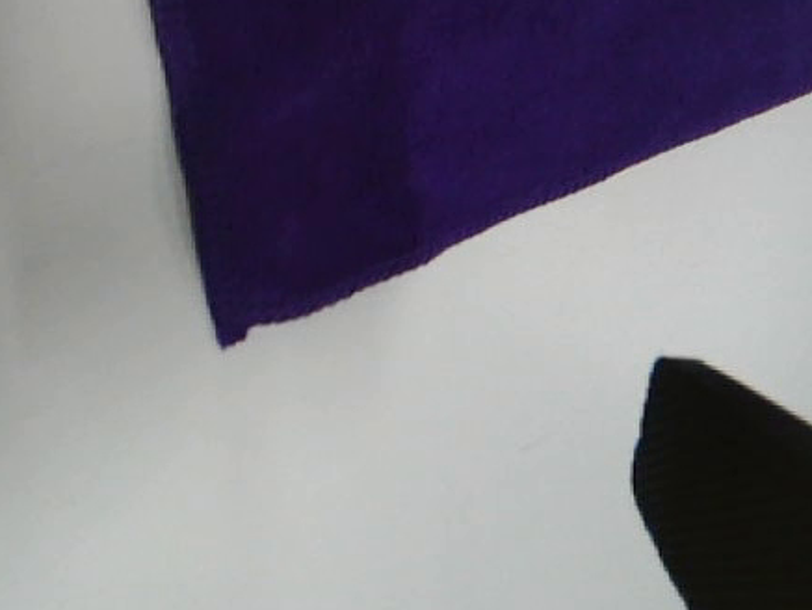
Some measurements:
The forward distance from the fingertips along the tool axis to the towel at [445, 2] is 7.8 cm.
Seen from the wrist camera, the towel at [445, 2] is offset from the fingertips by 3.5 cm to the right.
